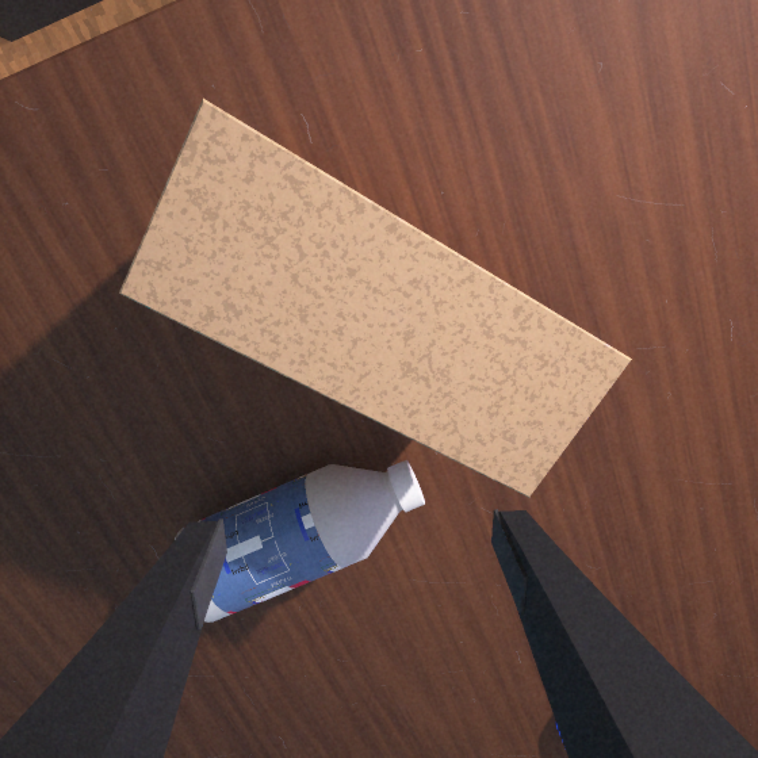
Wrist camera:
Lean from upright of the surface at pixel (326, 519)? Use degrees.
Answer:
58 deg.
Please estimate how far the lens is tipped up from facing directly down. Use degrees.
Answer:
20 deg.
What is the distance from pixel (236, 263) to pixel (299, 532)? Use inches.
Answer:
7 inches.
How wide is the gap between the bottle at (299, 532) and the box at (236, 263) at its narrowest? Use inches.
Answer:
2 inches.
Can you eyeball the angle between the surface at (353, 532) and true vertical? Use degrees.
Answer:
60 deg.
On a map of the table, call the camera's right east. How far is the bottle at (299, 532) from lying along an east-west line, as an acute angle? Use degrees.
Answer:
24 deg.
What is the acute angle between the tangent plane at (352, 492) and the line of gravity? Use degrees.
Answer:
31 deg.
